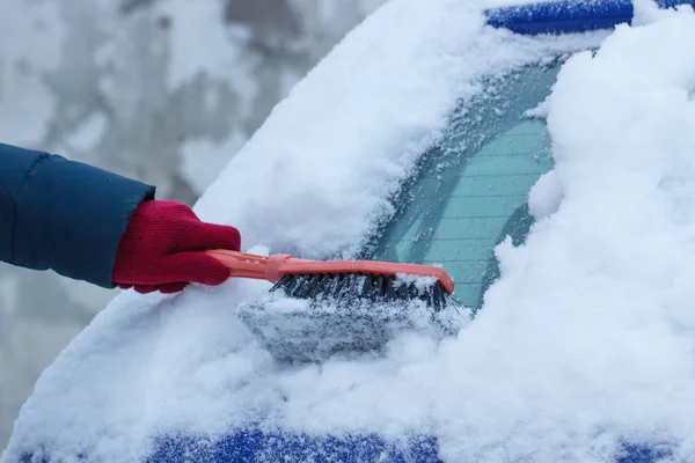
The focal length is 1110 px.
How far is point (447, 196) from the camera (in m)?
1.299
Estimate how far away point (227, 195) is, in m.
1.357
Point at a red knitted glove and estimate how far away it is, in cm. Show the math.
Location: (170, 249)
Edges: (117, 255), (240, 241)
Span in the image = √((240 - 117)² + (255 - 241)²) = 124 px
Physical span ≈ 13.5 cm
Depth = focal length · physical span / span in the image = 1110 · 13.5 / 124 = 120.8 cm
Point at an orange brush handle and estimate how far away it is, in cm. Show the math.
Location: (305, 265)
Edges: (205, 251), (453, 281)
Span in the image = √((453 - 205)² + (281 - 251)²) = 250 px
Physical span ≈ 27.2 cm
Depth = focal length · physical span / span in the image = 1110 · 27.2 / 250 = 120.8 cm
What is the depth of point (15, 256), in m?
1.217
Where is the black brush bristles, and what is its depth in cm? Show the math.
Location: (363, 289)
Edges: (277, 283), (455, 303)
Span in the image = √((455 - 277)² + (303 - 283)²) = 179 px
Physical span ≈ 18.2 cm
Depth = focal length · physical span / span in the image = 1110 · 18.2 / 179 = 112.9 cm
